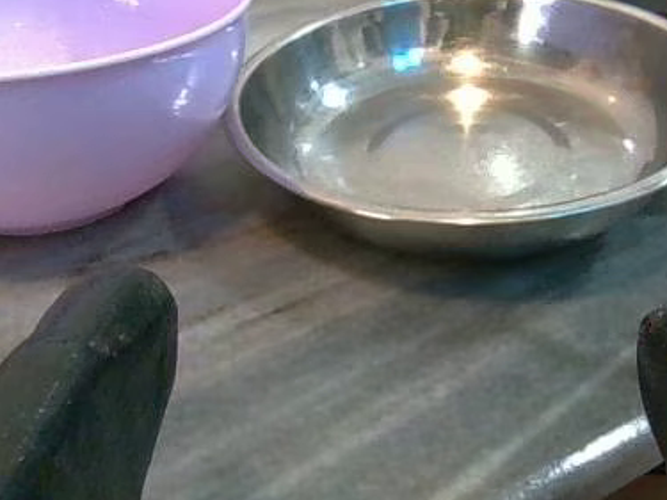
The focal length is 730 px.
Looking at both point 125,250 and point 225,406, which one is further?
point 125,250

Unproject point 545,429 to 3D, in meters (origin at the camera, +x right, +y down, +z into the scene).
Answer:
(0.048, 0.041, 0.162)

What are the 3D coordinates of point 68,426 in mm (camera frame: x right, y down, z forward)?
(-24, 16, 66)

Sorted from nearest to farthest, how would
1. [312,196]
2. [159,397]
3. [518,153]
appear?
[159,397], [312,196], [518,153]

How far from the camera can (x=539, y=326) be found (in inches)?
7.50

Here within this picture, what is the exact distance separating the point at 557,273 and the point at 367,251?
5.6 cm

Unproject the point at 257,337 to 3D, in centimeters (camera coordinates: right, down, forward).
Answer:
(-1.9, 2.2, 18.4)

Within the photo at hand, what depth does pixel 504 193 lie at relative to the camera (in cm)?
24.2

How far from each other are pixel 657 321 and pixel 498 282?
4.36 inches

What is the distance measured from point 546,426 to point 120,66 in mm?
128

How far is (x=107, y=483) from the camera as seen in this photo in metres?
0.07

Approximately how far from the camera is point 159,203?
234 millimetres

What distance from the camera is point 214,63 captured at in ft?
0.62

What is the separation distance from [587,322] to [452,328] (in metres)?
0.04

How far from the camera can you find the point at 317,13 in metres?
0.41

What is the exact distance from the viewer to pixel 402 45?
0.29 metres

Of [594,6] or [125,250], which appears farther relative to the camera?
[594,6]

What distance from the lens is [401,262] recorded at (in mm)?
212

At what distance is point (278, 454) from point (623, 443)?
0.259 ft

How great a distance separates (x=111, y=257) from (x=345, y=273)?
0.07 meters

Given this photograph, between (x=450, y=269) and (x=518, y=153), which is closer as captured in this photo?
(x=450, y=269)

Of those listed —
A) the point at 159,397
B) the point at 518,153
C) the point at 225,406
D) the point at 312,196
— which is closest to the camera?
the point at 159,397

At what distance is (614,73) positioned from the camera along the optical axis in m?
0.28
